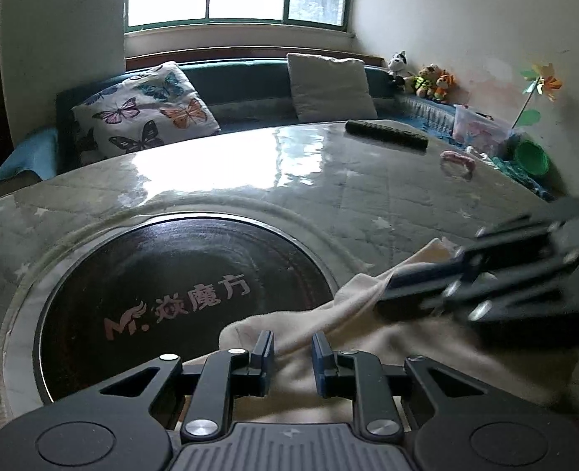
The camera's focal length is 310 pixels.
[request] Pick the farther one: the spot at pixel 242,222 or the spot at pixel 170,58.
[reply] spot at pixel 170,58
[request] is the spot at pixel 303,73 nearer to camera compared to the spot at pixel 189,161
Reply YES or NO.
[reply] NO
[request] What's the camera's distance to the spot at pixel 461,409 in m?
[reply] 0.06
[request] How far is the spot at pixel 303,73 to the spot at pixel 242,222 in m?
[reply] 1.74
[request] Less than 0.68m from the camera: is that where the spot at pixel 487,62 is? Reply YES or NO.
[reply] NO
